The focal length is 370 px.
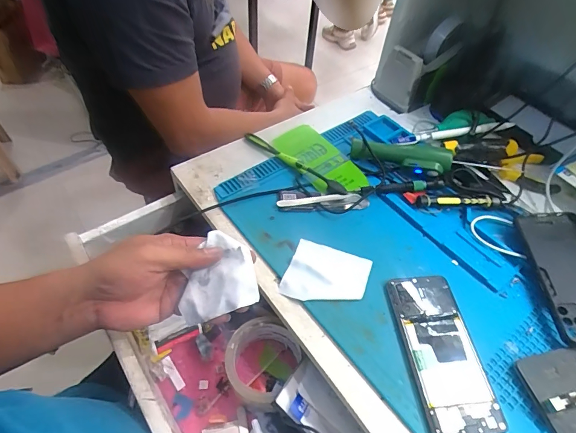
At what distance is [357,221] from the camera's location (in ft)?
1.55

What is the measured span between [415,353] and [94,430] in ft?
0.96

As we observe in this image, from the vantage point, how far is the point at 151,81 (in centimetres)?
59.7

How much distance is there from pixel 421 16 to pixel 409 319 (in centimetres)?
47.9

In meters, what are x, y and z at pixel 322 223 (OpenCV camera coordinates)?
(0.044, 0.009, 0.467)

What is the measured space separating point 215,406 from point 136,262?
21.0 centimetres

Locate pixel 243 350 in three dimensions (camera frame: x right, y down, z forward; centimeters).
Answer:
(-5.7, 16.9, 46.2)

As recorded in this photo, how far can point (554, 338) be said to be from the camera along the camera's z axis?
15.40 inches

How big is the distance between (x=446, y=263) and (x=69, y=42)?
0.69 meters

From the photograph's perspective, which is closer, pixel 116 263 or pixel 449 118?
pixel 116 263

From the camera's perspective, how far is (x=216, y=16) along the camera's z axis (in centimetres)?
67.8

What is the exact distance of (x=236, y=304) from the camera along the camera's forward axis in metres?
0.34

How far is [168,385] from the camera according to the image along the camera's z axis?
43.4cm

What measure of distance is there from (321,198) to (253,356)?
0.22 metres

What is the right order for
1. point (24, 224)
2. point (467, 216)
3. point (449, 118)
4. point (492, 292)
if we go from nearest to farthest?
1. point (492, 292)
2. point (467, 216)
3. point (449, 118)
4. point (24, 224)

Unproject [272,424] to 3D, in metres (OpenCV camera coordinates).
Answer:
(-0.017, 0.234, 0.411)

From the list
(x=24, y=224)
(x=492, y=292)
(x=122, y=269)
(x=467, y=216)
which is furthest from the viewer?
(x=24, y=224)

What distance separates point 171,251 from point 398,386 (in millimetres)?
253

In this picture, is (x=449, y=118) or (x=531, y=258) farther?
(x=449, y=118)

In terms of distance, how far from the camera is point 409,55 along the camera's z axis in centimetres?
56.2

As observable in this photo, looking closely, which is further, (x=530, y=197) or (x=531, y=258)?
(x=530, y=197)

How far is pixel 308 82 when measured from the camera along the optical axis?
1.14 m

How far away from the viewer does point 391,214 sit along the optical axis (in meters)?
0.48
